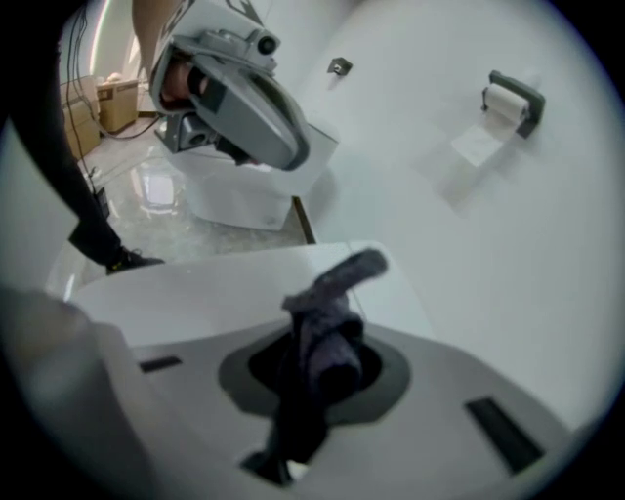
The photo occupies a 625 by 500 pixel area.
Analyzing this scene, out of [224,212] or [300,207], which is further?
[300,207]

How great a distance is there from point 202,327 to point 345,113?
1062 millimetres

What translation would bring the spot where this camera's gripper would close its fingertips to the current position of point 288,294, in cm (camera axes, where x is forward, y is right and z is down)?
(8.1, -2.7, 0.9)

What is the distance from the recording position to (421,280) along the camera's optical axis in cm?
41.0

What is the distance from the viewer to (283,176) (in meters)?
0.559

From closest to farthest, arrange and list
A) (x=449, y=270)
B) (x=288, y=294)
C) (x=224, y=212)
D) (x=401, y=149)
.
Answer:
(x=288, y=294) → (x=449, y=270) → (x=401, y=149) → (x=224, y=212)

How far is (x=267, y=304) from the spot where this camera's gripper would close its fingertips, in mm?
80

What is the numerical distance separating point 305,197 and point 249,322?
966mm

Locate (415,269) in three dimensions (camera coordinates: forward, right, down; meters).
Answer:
(0.429, 0.333, 0.071)

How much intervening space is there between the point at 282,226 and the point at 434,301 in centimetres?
87.2

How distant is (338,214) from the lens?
29.05 inches

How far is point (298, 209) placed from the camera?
109.0 centimetres

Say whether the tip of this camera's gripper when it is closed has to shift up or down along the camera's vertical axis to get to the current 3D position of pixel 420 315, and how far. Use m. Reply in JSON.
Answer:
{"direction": "down", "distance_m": 0.104}

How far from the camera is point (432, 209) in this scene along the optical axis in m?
0.381

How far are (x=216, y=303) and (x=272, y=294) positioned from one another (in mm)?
68

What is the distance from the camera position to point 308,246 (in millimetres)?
249

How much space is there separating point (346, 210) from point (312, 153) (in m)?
0.304

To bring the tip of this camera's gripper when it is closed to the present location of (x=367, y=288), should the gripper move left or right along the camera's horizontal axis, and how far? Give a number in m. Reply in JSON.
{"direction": "right", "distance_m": 0.104}

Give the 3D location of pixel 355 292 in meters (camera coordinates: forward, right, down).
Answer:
(0.239, 0.070, 0.076)

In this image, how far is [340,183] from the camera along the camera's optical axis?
0.725m

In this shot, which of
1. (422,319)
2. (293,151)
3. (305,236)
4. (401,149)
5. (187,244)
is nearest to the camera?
(293,151)

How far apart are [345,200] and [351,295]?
566 mm

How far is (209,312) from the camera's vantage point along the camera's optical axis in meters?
0.132

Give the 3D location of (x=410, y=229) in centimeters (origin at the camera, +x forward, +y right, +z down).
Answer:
(44.4, 32.4, -6.2)

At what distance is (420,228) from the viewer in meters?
0.416

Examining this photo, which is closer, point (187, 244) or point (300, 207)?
point (187, 244)

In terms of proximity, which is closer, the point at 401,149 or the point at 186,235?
the point at 401,149
